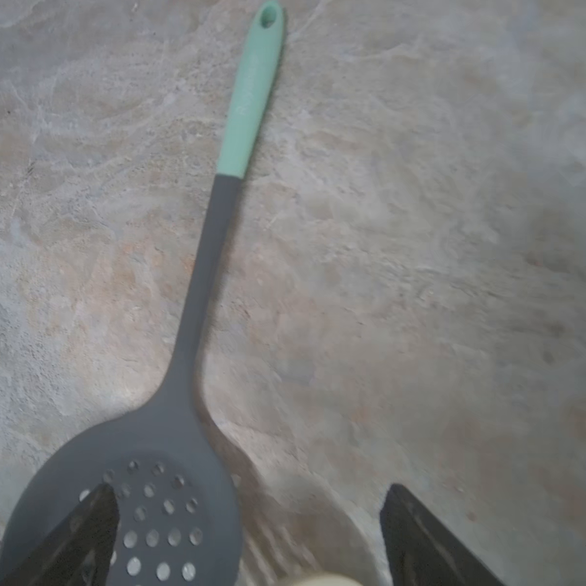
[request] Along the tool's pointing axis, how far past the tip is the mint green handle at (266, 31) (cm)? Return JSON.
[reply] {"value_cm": 18.1}
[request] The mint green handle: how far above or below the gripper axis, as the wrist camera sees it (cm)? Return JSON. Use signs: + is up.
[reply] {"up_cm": 13.9}
